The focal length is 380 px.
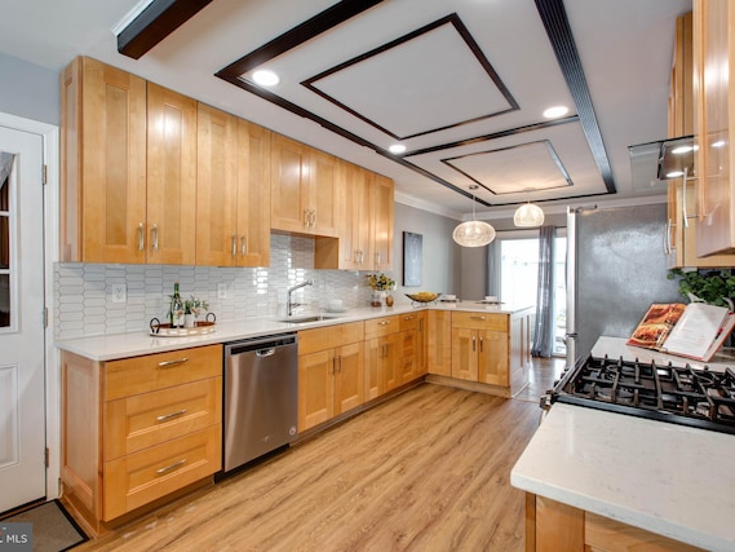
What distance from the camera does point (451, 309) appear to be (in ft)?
14.1

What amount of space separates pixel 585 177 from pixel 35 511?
5.28 metres

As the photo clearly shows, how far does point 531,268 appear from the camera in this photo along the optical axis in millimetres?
6244

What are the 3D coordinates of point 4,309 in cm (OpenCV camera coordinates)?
(-192, 18, 198)

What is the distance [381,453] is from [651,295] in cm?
199

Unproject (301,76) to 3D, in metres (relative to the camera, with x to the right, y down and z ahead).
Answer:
(-0.38, -1.13, 2.18)

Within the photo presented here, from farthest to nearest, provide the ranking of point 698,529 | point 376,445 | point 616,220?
point 376,445 → point 616,220 → point 698,529

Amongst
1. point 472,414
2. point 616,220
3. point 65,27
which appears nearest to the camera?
point 65,27

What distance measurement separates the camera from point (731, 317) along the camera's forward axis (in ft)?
5.98

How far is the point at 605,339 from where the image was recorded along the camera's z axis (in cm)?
229

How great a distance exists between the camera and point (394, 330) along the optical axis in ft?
12.7

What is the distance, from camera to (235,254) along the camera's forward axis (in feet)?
8.68

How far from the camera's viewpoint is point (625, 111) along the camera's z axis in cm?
264

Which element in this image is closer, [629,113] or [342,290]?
[629,113]

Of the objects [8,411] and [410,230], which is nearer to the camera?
[8,411]

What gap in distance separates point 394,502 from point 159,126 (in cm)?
256

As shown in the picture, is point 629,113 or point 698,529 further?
point 629,113

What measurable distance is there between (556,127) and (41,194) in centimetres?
336

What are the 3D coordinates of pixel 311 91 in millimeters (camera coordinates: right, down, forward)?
(-342, -1129, 2342)

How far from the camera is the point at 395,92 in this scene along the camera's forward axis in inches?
93.3

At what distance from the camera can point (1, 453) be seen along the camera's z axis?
1.96 meters

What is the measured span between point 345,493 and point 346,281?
7.79 ft

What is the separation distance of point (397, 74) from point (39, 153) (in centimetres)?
203
